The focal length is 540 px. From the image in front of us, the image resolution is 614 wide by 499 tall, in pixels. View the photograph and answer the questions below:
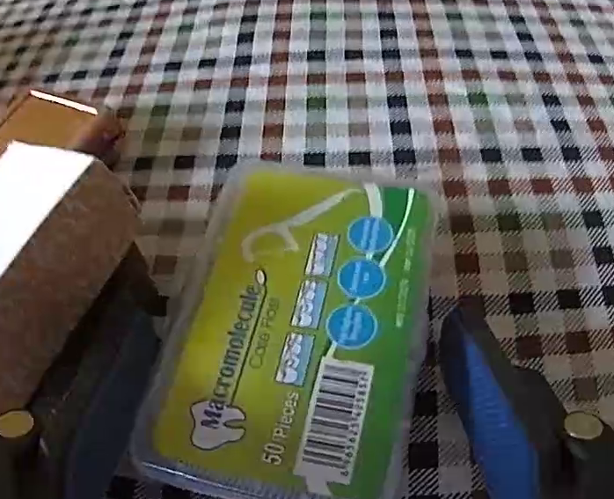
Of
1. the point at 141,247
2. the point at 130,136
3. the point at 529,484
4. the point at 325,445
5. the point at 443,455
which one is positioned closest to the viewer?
the point at 529,484

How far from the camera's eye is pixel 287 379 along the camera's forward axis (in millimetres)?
100

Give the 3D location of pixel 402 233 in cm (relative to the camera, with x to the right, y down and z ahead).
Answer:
(2.1, -0.3, 11.5)

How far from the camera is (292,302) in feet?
0.357

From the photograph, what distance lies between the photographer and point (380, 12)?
199 mm

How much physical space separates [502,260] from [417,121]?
5.5cm

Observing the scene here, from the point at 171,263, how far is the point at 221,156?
4.0 cm

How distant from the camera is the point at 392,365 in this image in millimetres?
100

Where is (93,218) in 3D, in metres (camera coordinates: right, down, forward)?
(-0.046, -0.006, 0.110)

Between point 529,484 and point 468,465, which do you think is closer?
point 529,484

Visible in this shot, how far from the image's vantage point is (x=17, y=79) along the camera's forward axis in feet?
0.656

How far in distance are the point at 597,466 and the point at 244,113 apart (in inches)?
5.78

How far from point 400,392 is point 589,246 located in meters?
0.077

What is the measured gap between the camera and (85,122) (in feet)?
0.503

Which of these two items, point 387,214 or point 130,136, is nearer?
point 387,214

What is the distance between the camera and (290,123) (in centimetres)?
17.1

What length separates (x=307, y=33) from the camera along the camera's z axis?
7.64 inches

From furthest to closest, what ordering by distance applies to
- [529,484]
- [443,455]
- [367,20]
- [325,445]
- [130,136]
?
[367,20]
[130,136]
[443,455]
[325,445]
[529,484]

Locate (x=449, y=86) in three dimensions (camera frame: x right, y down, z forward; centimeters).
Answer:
(4.9, -5.4, 17.4)

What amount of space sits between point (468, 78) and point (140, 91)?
4.67 inches

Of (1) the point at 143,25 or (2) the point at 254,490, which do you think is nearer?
(2) the point at 254,490

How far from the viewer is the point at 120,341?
0.321 feet

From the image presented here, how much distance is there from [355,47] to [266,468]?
0.496 feet
